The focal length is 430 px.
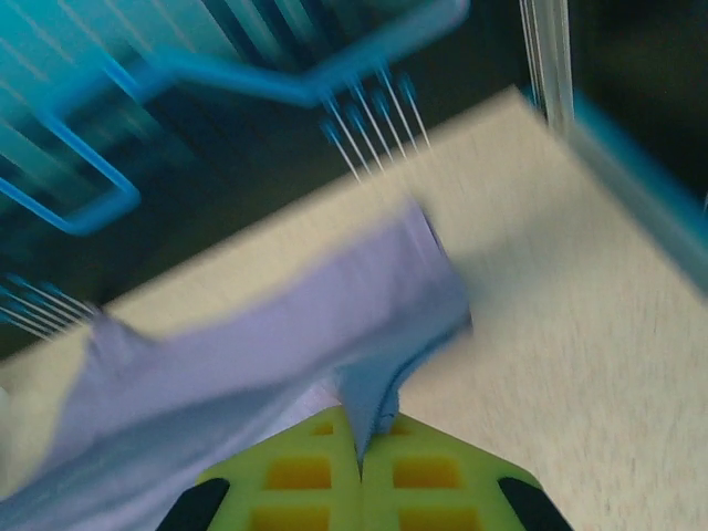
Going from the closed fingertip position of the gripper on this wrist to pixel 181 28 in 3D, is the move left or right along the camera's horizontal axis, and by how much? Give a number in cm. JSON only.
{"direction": "left", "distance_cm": 18.1}

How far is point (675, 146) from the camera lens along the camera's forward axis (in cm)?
39.4

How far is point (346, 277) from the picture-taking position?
1.748 ft

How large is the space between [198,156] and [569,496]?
0.532m

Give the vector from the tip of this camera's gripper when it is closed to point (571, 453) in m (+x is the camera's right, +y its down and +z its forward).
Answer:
(0.167, 0.108, 0.242)

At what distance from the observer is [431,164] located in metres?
0.574

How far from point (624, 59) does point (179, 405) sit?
0.619 m

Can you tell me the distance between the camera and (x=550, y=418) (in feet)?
1.164

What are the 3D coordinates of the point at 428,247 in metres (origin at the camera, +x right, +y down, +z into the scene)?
(0.084, -0.026, 0.503)

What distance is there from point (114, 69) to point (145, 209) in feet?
0.632

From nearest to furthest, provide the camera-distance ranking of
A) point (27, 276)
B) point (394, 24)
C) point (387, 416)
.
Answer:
point (387, 416) < point (394, 24) < point (27, 276)

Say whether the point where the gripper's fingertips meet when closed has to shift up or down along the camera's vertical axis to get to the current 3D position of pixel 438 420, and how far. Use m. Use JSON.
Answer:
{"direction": "down", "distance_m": 0.103}

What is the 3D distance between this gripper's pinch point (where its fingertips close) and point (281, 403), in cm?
40.2

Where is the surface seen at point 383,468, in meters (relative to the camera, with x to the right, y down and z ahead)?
(0.004, 0.030, 0.066)

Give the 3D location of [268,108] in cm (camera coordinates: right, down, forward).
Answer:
(-10.6, -19.6, 52.5)

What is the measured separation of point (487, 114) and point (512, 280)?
26.2cm

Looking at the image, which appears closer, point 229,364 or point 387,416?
point 387,416

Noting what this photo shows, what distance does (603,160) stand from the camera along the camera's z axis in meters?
0.475

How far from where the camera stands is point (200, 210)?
2.014 ft

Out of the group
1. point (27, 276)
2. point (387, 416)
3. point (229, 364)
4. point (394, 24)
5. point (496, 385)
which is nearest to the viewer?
point (387, 416)

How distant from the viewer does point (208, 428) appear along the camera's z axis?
0.493 metres

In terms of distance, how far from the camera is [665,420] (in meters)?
0.320

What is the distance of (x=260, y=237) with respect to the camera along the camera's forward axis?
0.650 meters

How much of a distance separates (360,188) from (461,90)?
0.603ft

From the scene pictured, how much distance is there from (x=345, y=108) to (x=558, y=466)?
447 mm

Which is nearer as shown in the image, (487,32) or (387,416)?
(387,416)

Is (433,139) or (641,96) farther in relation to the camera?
(433,139)
